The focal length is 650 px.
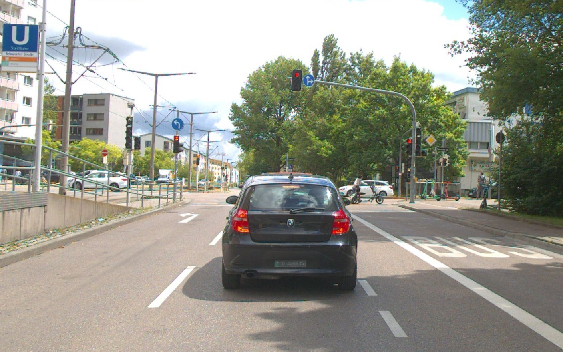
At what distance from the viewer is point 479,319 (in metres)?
6.68

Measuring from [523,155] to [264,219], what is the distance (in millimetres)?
18391

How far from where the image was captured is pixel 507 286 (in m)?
8.54

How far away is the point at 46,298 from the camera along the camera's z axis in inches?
300

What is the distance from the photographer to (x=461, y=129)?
59874 mm

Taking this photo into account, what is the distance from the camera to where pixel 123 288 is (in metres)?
8.23

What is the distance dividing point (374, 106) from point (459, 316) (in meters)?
60.7

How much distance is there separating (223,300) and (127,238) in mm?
6951

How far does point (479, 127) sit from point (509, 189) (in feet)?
137

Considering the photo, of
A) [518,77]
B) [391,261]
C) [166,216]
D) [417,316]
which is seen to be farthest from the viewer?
[166,216]

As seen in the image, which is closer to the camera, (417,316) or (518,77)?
(417,316)

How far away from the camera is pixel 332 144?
67.4 m

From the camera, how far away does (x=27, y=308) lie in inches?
279

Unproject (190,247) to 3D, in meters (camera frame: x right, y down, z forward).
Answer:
(-1.76, 1.32, 12.58)

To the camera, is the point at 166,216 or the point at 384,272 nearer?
the point at 384,272

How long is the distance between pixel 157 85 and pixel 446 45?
1568 inches

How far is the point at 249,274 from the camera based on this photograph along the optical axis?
7740 millimetres

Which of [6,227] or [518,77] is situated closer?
[6,227]

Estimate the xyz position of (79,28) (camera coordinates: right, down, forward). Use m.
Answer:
(-9.90, -6.91, 32.03)

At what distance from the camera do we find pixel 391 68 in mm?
63544

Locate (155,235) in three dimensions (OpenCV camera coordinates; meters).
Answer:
(-2.86, 1.29, 14.84)

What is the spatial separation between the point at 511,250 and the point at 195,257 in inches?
245

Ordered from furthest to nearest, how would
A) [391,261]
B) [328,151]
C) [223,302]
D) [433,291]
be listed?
[328,151]
[391,261]
[433,291]
[223,302]
